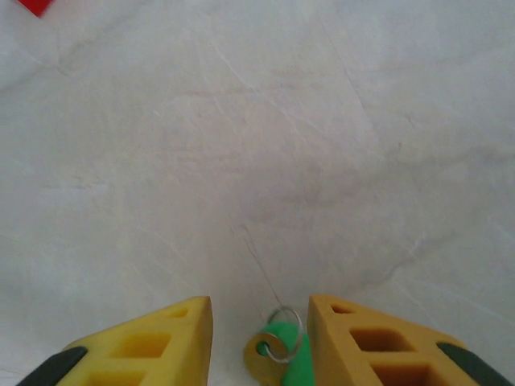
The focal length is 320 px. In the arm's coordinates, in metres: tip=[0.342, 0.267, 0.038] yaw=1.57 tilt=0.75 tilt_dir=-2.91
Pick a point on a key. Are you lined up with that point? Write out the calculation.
Key: at (265, 370)
Spot straight below the gripper: (272, 306)
Offset right in the picture ≈ -0.003 m
Offset up in the picture ≈ -0.022 m
Picture right, in the arm's axes = (cos(yaw), sin(yaw)) = (cos(1.57), sin(1.57)) = (0.001, 1.000)
Picture up, in the arm's axes = (-sin(yaw), cos(yaw)) = (-1.000, 0.001)
Move = offset right × picture right + offset up × picture up = -0.003 × (0.001, 1.000) + (-0.022) × (-1.000, 0.001) = (0.022, -0.003) m
Target = tip + move = (0.342, 0.267) + (0.022, -0.003) = (0.364, 0.264) m
Distance to move = √(0.022² + (-0.003)²) = 0.022 m
Lined up (within 0.02 m)? 0.022 ≥ 0.02, so no
